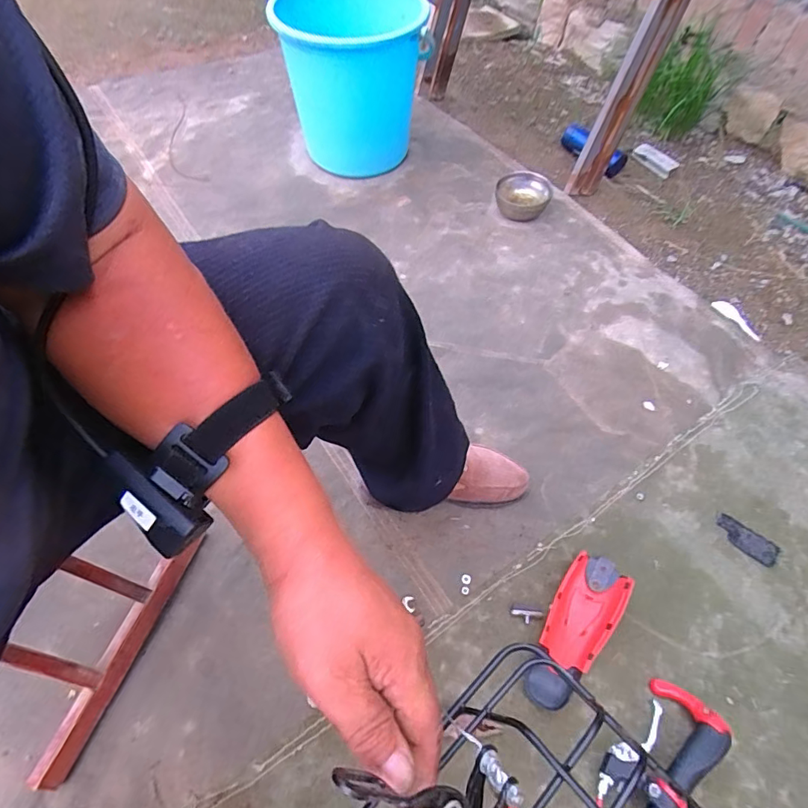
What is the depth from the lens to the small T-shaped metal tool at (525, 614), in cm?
64.0
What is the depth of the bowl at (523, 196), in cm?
113.6
